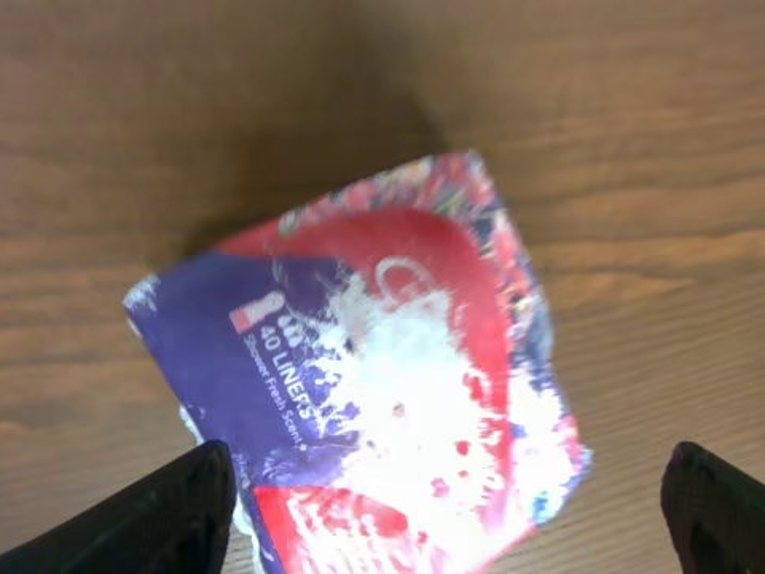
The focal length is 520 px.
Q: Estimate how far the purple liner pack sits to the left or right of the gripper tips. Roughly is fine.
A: left: 3 centimetres
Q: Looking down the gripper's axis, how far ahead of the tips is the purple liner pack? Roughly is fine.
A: approx. 6 centimetres
